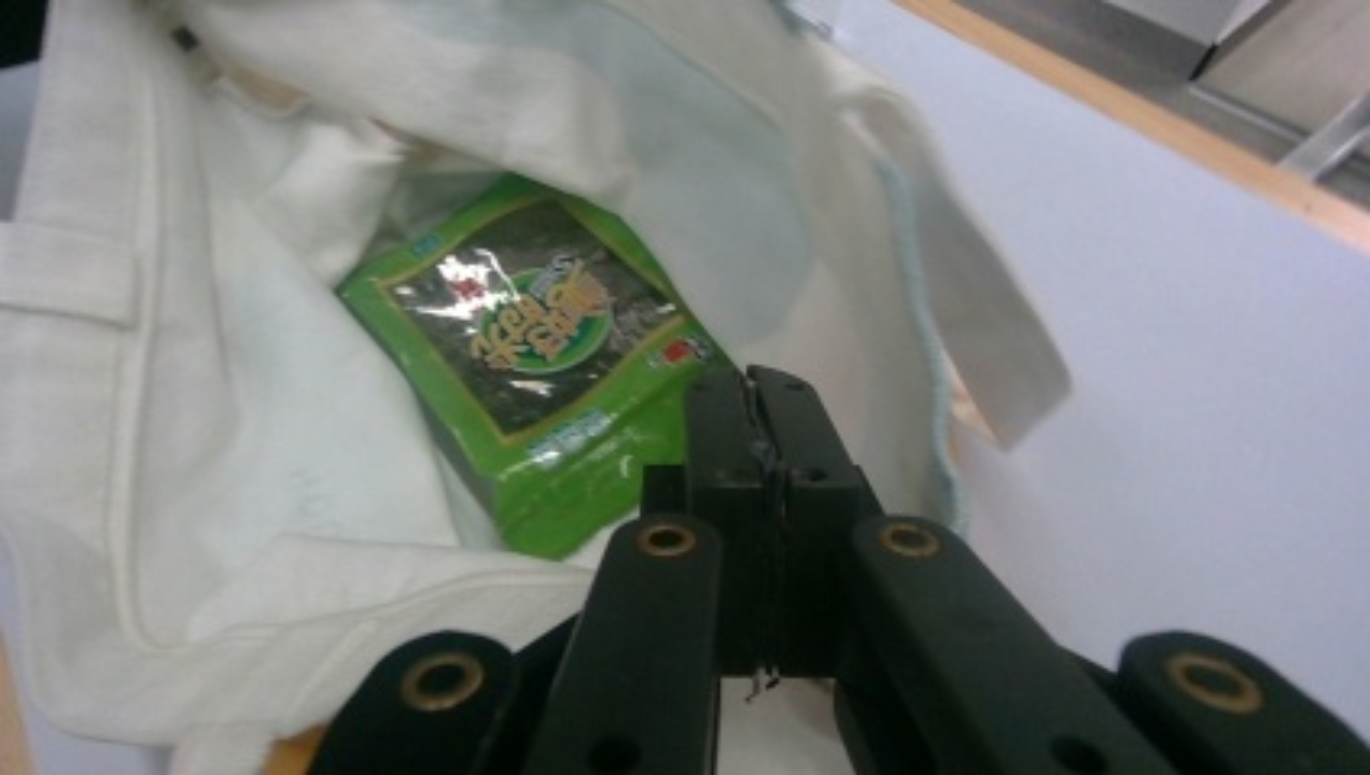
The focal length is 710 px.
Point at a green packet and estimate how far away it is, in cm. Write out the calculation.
Pixel: (525, 314)
Edge pixels: (433, 430), (664, 271)
Size in pixels = sqrt((664 - 433)^2 + (430 - 271)^2) = 280 px
Real size: about 10.5 cm
Depth = focal length * real size / size in pixels = 710 * 10.5 / 280 = 26.6 cm
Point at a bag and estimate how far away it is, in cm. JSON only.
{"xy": [234, 502], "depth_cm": 21.0}
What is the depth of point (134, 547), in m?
0.187
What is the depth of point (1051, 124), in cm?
35.4
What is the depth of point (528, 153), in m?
0.269
